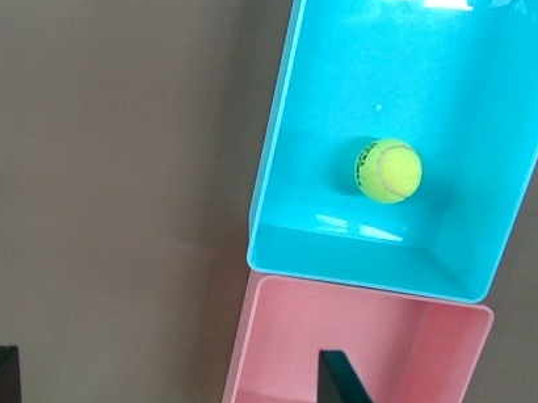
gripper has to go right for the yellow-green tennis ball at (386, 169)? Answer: yes
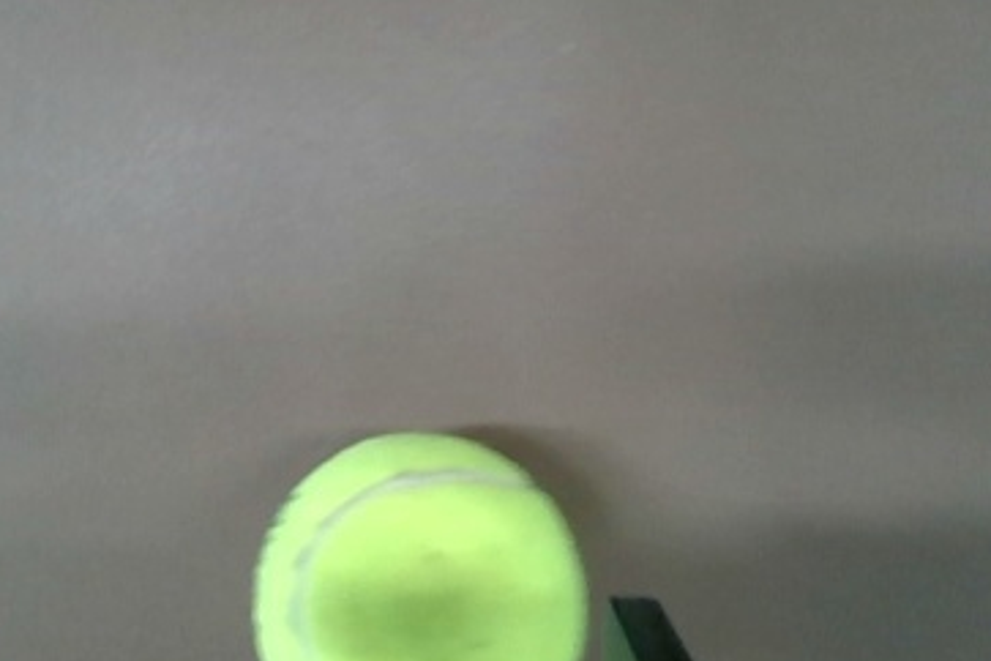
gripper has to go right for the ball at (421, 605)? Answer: yes
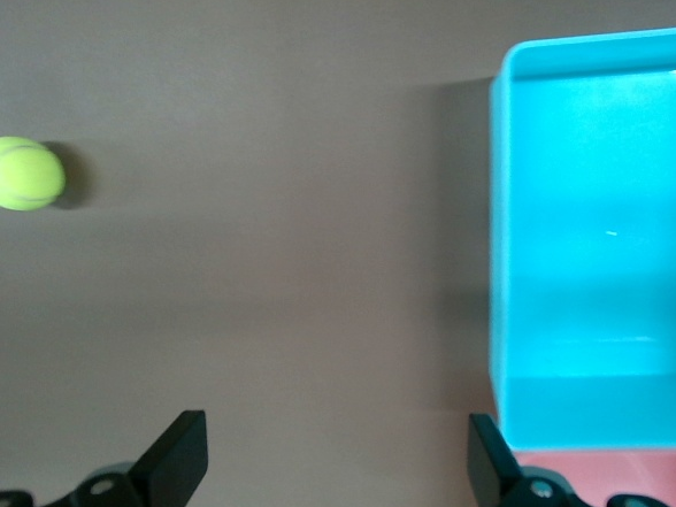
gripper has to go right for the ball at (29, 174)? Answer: no
